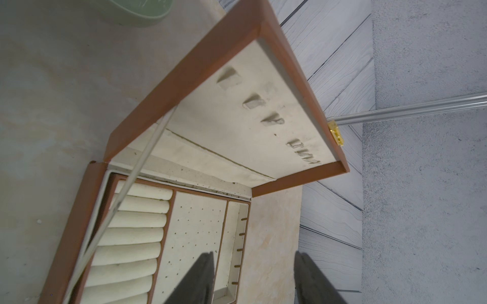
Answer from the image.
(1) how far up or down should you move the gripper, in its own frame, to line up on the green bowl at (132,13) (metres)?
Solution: up by 0.132
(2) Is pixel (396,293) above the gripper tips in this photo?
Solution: no
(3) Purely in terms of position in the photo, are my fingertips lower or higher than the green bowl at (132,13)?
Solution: lower
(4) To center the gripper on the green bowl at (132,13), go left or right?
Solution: left
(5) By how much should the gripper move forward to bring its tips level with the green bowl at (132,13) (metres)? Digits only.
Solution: 0.142
